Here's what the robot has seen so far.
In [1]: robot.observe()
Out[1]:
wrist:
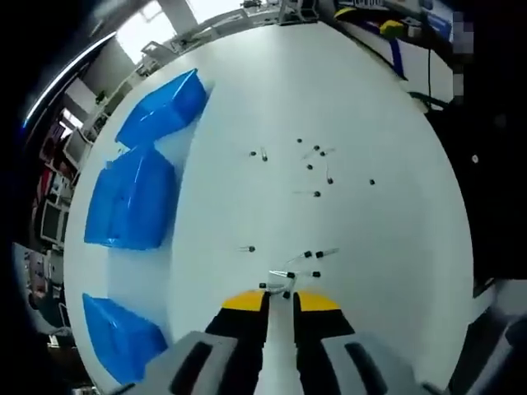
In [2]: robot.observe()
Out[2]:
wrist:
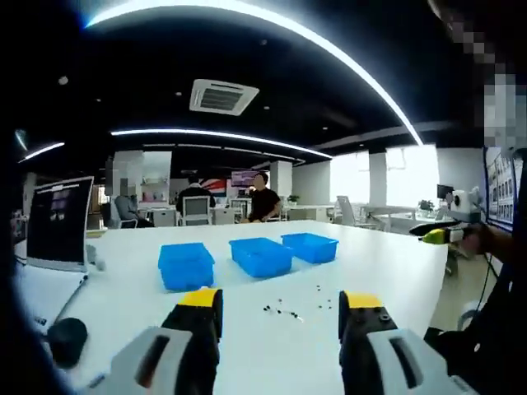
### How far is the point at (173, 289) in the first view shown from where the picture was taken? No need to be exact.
I'd say 143 millimetres.

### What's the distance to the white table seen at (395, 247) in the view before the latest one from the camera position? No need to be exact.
I'd estimate 119 millimetres.

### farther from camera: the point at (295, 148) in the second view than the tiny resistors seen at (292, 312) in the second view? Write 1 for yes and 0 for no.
1

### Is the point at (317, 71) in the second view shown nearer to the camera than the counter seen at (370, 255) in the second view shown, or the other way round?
Pretty sure it's the counter seen at (370, 255) in the second view shown.

